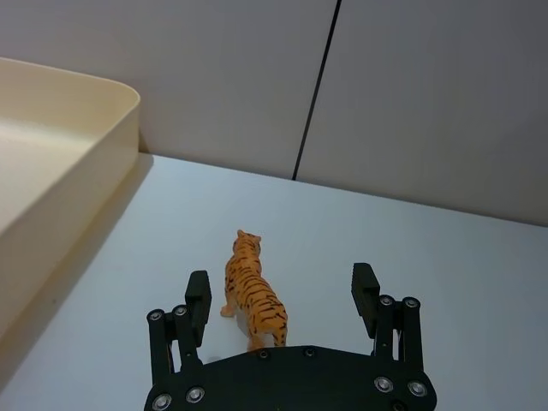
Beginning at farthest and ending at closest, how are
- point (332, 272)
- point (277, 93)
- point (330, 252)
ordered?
point (277, 93) → point (330, 252) → point (332, 272)

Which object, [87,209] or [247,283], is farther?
[87,209]

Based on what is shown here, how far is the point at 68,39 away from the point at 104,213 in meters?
0.183

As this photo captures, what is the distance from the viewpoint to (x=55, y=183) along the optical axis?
0.688ft

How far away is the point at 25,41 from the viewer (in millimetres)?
339

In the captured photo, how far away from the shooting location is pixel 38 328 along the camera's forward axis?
0.220 m

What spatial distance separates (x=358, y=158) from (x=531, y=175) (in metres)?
0.207

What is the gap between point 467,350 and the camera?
26.7 cm

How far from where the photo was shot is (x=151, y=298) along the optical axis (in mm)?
252

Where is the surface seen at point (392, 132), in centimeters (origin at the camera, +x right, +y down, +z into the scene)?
(13.3, -8.2, 37.4)

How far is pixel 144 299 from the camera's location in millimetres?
250

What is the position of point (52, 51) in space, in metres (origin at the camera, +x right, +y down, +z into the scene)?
(-0.227, -0.159, 0.344)

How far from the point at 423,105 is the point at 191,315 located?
31.9 cm

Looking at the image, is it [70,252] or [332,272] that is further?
[332,272]

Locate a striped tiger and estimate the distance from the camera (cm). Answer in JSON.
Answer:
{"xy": [253, 295], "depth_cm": 20.6}

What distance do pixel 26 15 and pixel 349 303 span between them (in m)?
0.406

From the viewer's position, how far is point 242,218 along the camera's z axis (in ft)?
1.142

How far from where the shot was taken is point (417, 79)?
1.101 feet
